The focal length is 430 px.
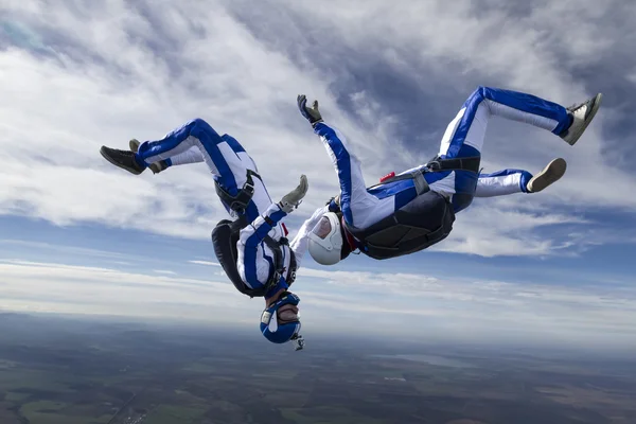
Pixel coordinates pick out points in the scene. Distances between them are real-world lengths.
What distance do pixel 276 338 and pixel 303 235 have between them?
140cm

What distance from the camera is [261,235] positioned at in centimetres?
495

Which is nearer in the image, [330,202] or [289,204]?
[289,204]

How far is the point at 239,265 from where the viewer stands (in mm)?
5289

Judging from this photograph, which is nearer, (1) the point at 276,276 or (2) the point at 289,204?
(2) the point at 289,204

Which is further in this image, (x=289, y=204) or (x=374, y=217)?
(x=374, y=217)

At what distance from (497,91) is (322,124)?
6.97 feet

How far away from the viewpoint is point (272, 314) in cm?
565

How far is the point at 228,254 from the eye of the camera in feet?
17.6

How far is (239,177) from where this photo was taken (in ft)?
18.1

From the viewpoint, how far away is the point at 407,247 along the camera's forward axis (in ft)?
17.9

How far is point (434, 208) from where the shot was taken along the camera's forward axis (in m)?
5.20

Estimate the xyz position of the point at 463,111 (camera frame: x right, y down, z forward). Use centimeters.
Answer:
(178, -122, 529)

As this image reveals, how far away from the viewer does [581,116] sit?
4699mm

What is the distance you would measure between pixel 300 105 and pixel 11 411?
315 ft

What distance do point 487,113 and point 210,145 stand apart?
339 cm

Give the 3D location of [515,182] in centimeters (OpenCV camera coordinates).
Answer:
(245, -36, 537)

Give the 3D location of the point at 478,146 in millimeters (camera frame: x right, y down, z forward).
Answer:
(1996, -810, 5391)

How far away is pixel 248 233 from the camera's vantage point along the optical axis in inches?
196

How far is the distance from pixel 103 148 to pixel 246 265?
2216 millimetres

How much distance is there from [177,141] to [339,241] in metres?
2.26
